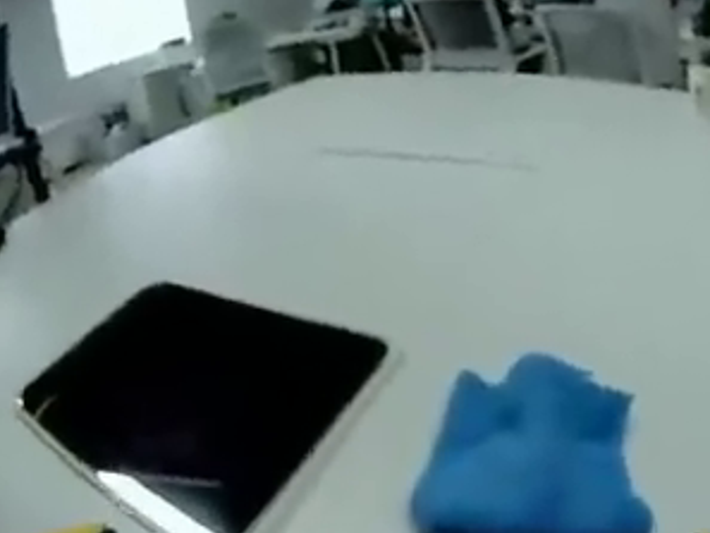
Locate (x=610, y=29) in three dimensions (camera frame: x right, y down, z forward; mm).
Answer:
(916, -897, 1535)

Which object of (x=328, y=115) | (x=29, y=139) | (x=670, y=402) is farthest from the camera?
(x=29, y=139)

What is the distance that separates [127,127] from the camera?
14.765 ft

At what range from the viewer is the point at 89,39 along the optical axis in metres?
4.34

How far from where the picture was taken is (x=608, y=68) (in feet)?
5.32

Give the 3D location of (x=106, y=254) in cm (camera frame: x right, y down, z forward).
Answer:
(-26.5, -1.7, 49.1)

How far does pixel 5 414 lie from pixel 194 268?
0.20 metres

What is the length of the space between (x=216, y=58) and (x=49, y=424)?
146.99 inches

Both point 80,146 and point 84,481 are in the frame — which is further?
point 80,146

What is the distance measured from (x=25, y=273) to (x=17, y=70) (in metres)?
4.82

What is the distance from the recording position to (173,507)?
20.6 centimetres

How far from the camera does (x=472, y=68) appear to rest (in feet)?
7.08

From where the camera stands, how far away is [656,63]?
5.592 feet

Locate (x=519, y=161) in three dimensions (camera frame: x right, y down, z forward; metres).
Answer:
(0.184, -0.122, 0.540)

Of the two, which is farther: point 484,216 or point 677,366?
point 484,216

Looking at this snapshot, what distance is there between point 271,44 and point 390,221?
3.79m

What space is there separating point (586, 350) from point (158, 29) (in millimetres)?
5919

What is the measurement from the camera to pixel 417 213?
45.1 centimetres

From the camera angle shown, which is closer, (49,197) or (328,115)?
(328,115)

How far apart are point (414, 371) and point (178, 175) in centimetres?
55.2

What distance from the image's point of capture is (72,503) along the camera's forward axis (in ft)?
0.71

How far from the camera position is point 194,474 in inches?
8.77

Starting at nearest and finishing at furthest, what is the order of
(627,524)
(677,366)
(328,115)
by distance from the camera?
(627,524) → (677,366) → (328,115)
